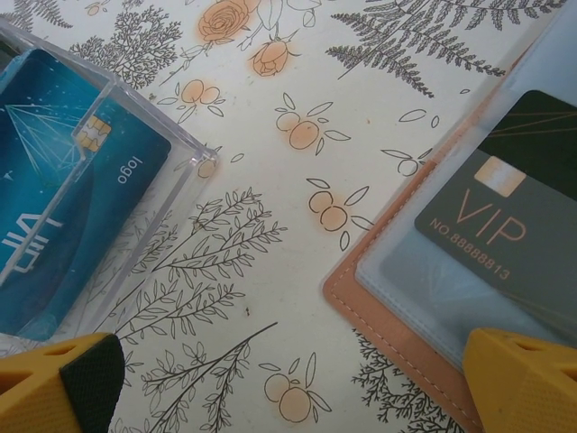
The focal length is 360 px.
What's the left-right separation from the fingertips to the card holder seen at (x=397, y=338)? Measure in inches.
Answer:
Right: 1.2 in.
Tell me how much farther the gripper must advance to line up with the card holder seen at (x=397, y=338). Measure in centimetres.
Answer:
1.0 cm.
